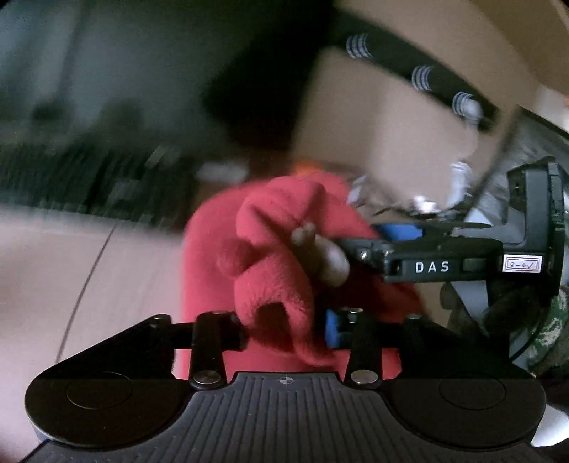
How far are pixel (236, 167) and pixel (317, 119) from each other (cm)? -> 17.9cm
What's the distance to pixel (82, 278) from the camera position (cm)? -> 23.3cm
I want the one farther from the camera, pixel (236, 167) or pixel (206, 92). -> pixel (236, 167)
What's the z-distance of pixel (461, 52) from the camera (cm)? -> 38.6cm
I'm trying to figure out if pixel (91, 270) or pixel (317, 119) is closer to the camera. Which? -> pixel (91, 270)
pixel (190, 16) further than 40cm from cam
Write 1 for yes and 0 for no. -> 0
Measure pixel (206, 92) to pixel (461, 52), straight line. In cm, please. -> 53.6cm
